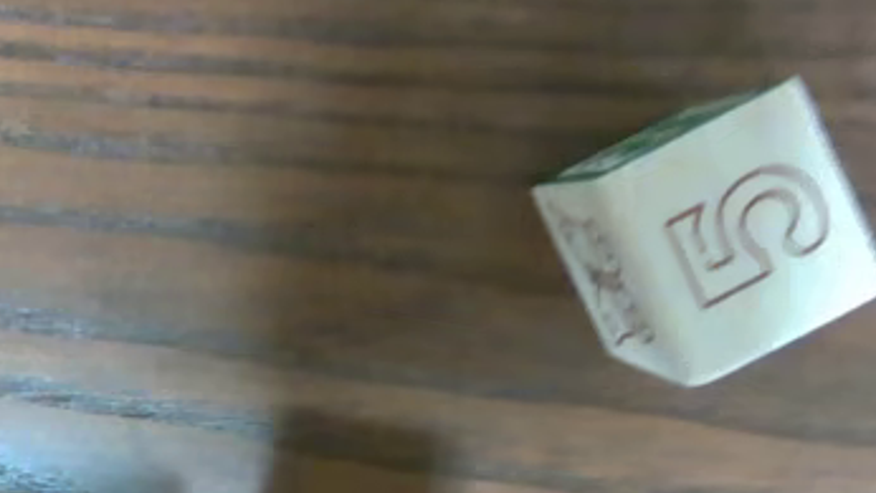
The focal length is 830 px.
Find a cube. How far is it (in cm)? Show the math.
Location: (710, 231)
Edge pixels: (586, 301), (841, 173)
Apparent span = sqrt((841 - 586)^2 + (301 - 173)^2) = 285 px
Actual span: about 3.8 cm
Distance = focal length * actual span / apparent span = 830 * 3.8 / 285 = 11.1 cm
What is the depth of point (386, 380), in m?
0.133
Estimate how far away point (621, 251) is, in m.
0.106
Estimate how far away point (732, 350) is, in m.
0.103
